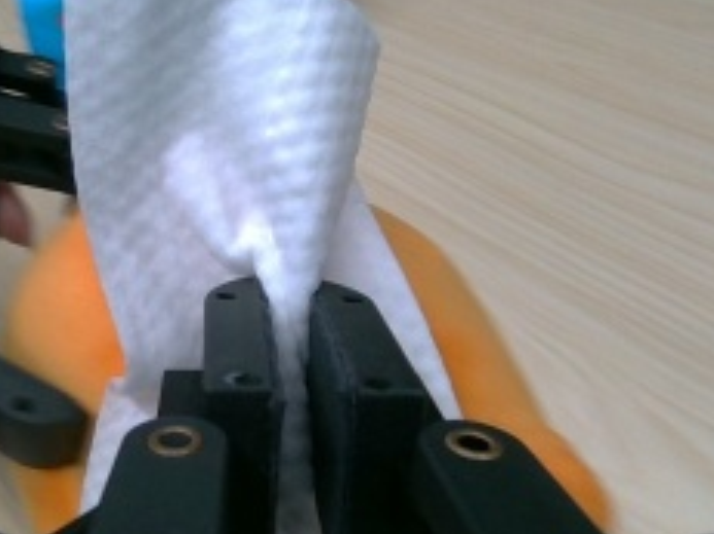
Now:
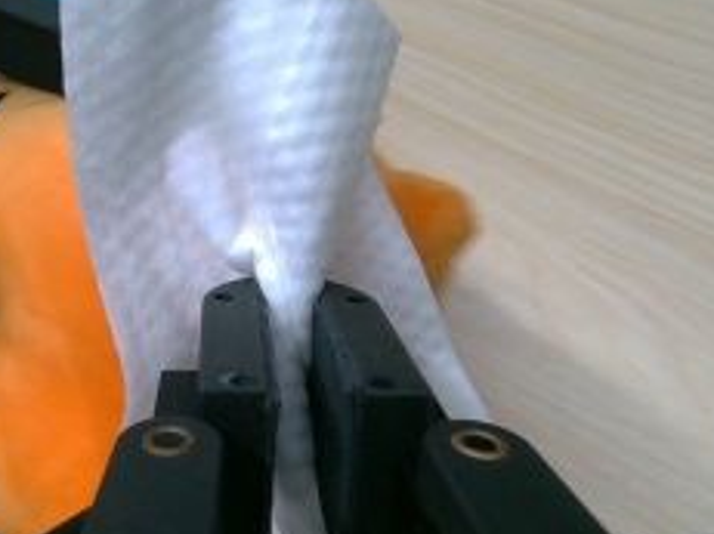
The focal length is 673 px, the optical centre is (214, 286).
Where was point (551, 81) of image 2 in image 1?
[506, 181]
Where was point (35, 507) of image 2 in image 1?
hidden
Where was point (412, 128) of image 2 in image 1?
[392, 208]
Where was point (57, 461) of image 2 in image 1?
hidden
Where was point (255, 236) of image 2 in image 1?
moved
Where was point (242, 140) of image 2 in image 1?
moved
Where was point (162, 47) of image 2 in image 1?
moved
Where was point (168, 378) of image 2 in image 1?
on the gripper
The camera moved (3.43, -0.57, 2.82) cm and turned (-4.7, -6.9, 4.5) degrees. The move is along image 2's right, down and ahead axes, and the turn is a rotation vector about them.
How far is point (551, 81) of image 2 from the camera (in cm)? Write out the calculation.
Match in image 1: (506, 181)
Lens distortion: small
Without the rotation = (506, 181) rotated by (4.7, 6.9, -4.5) degrees = (602, 87)
Parallax in x = 602 − 551 = 51 px
Pixels from centre = 602 − 214 = 388 px
Depth = (focal length × move right − pixels from centre × move ahead) ÷ parallax = (673 × 3.43 − 388 × 2.82) ÷ 51 = (2308.39 − 1094.16) ÷ 51 = 1214.23 ÷ 51 = 23.8 cm
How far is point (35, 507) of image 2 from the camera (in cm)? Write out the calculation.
Match in image 1: hidden, so can't triangulate
Depth ≈ 10.9 cm
